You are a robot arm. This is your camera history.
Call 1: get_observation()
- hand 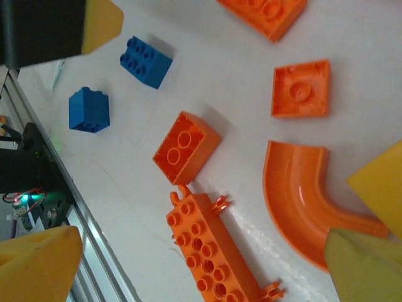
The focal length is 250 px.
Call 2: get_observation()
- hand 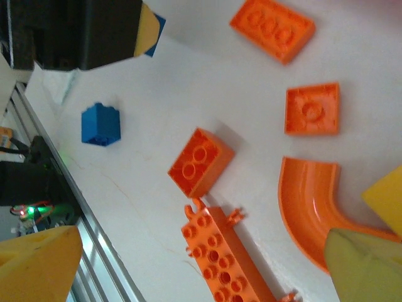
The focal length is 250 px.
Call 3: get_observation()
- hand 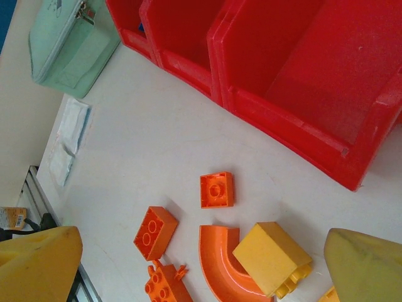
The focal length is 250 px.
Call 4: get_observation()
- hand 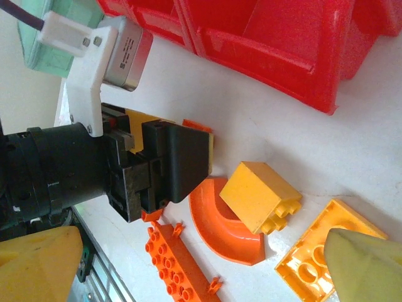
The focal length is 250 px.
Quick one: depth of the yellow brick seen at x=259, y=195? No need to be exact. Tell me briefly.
Roughly 16 centimeters from the viewpoint.
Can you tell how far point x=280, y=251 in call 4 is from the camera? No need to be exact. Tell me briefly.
Maybe 18 centimeters.
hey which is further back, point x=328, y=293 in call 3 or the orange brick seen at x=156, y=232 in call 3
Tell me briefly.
The orange brick seen at x=156, y=232 in call 3 sits farther back.
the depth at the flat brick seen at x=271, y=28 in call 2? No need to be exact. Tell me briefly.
Maybe 18 centimeters.
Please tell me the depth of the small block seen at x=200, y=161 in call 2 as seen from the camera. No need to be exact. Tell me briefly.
Roughly 19 centimeters from the viewpoint.
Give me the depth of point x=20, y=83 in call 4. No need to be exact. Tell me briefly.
Depth: 59 centimeters.
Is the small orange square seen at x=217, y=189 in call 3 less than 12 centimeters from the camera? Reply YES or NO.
NO.
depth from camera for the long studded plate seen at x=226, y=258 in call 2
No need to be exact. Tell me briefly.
About 17 centimeters.
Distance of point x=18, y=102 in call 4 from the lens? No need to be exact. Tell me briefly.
That's 60 centimeters.
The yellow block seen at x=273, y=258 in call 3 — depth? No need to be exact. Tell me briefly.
I'd estimate 17 centimeters.
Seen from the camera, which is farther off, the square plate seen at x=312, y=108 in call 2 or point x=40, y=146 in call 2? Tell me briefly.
The farther one is point x=40, y=146 in call 2.
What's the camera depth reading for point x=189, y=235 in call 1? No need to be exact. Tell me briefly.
The depth is 18 centimeters.
